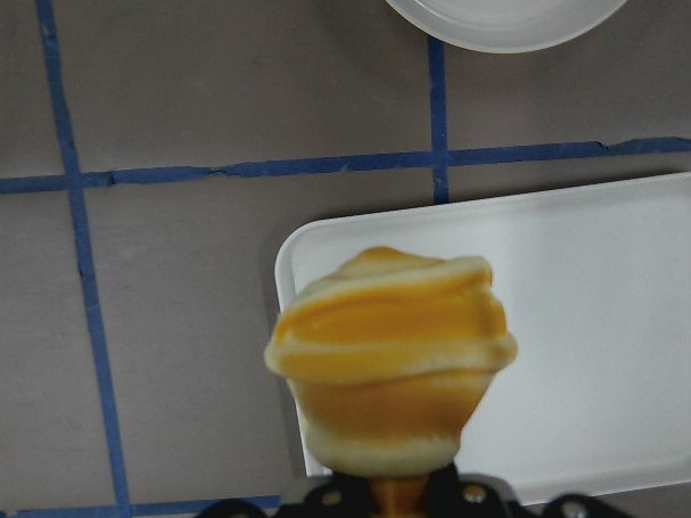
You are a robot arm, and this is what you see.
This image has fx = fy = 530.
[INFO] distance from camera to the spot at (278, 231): 35 centimeters
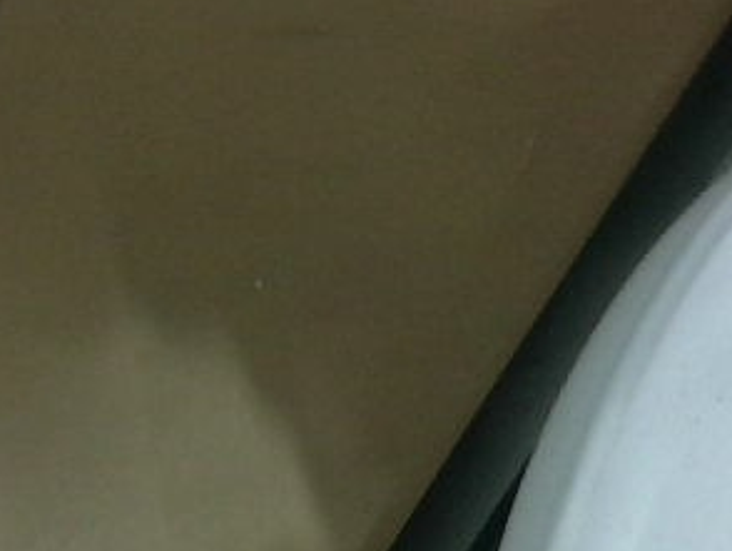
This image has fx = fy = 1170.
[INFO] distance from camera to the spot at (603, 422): 15 centimeters
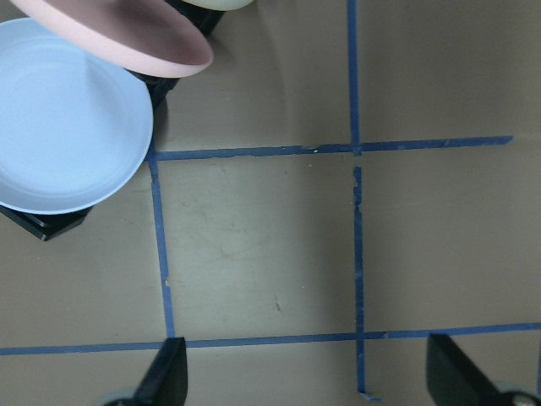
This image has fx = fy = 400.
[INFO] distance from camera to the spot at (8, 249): 49 centimeters
